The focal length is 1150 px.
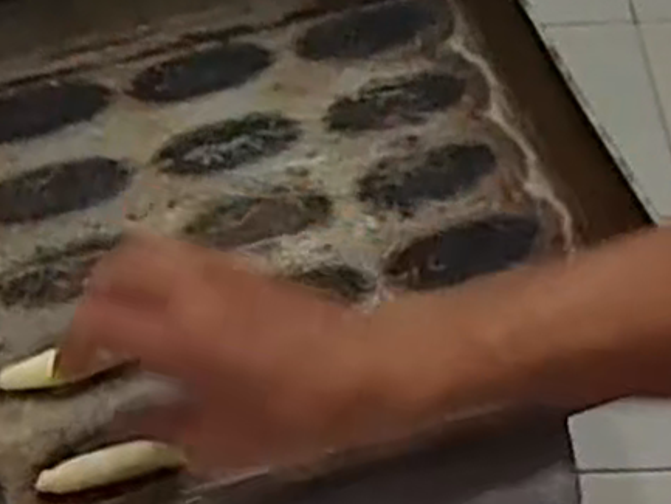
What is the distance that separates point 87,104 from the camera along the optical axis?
72.3cm

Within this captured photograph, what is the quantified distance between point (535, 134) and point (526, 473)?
22.5cm

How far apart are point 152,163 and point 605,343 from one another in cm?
33.7

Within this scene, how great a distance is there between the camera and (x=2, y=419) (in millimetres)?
607

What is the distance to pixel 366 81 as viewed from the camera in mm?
744

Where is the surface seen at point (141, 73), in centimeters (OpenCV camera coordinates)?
(-12.5, -11.5, 73.6)

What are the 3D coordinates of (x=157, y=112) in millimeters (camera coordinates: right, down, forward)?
(-113, -88, 723)

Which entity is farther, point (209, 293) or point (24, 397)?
point (24, 397)

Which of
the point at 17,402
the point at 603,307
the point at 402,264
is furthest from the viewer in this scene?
the point at 402,264

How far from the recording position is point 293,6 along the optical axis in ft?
2.515

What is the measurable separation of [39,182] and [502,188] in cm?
28.2

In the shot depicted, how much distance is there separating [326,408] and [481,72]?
34.0 cm

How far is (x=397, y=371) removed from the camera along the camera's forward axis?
473mm

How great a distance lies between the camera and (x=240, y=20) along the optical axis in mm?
759

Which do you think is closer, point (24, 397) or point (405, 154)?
point (24, 397)

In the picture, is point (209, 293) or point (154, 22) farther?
point (154, 22)

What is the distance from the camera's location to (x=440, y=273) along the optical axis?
679 millimetres

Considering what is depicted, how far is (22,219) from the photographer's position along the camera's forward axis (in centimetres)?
67.3

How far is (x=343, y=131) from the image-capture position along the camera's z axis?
72.3cm

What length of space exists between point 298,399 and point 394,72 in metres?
0.334

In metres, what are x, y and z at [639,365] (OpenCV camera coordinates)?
(0.122, 0.046, 0.470)

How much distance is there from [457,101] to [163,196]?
198 mm

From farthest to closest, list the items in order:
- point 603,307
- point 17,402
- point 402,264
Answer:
point 402,264 → point 17,402 → point 603,307
